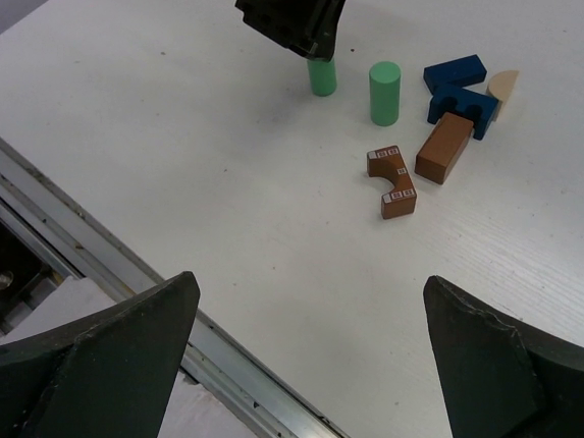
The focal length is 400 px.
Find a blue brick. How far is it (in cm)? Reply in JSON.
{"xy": [465, 71], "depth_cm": 42.1}
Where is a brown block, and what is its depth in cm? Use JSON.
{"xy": [438, 156], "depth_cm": 36.1}
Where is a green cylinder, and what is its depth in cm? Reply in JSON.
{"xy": [385, 72], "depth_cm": 37.1}
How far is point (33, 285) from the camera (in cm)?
38.7
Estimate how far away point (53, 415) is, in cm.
7.4
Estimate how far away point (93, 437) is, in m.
0.09
